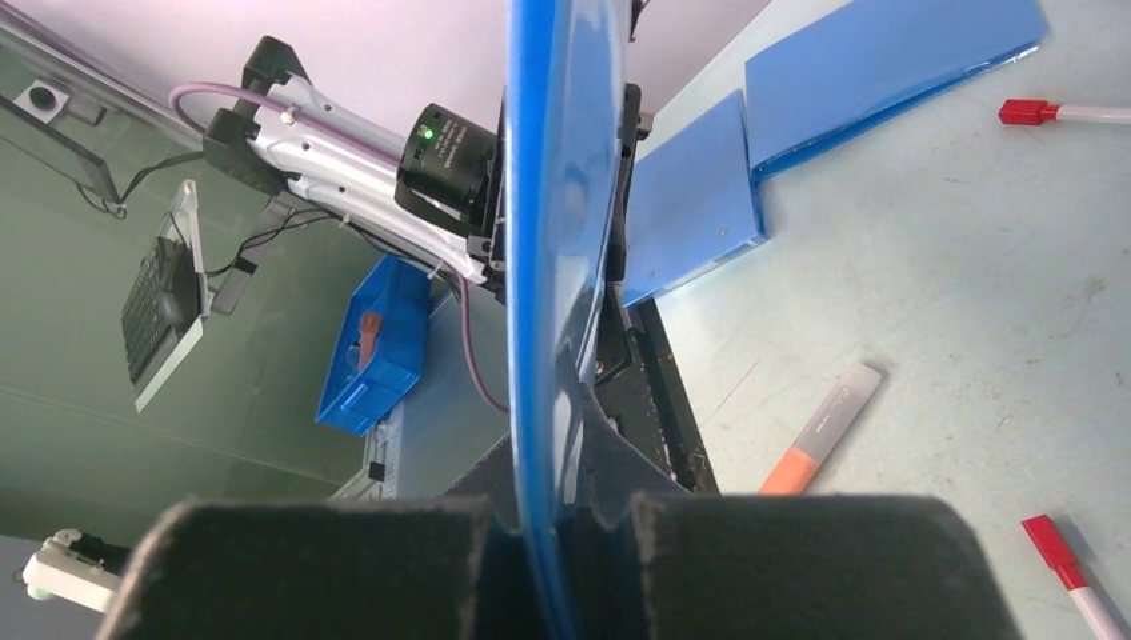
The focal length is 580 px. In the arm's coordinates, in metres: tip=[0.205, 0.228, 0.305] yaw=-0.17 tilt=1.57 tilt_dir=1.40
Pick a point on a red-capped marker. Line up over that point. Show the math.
Red-capped marker: at (1054, 550)
Going straight down, the gripper lands at: (955, 587)
Error right in the image ≈ 0.051 m
Error up in the image ≈ 0.006 m
Image right, in the arm's axes = (cos(yaw), sin(yaw)) = (cos(-0.17), sin(-0.17)) = (0.986, -0.169)
Image up, in the arm's axes = (-sin(yaw), cos(yaw)) = (0.169, 0.986)
Move = error right × image right + error up × image up = 0.051 × (0.986, -0.169) + 0.006 × (0.169, 0.986) = (0.051, -0.003) m
New position = tip + move = (0.205, 0.228) + (0.051, -0.003) = (0.256, 0.225) m
Length of the move = √(0.051² + (-0.003)²) = 0.051 m
Lined up to begin with (within 0.02 m)? 0.051 ≥ 0.02, so no
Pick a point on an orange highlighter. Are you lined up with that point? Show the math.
Orange highlighter: at (834, 416)
Going straight down, the gripper lands at: (955, 587)
Error right in the image ≈ -0.031 m
Error up in the image ≈ 0.113 m
Image right, in the arm's axes = (cos(yaw), sin(yaw)) = (cos(-0.17), sin(-0.17)) = (0.986, -0.169)
Image up, in the arm's axes = (-sin(yaw), cos(yaw)) = (0.169, 0.986)
Move = error right × image right + error up × image up = -0.031 × (0.986, -0.169) + 0.113 × (0.169, 0.986) = (-0.011, 0.117) m
New position = tip + move = (0.205, 0.228) + (-0.011, 0.117) = (0.194, 0.345) m
Length of the move = √((-0.011)² + 0.117²) = 0.118 m
Lined up (within 0.02 m)? 0.118 ≥ 0.02, so no
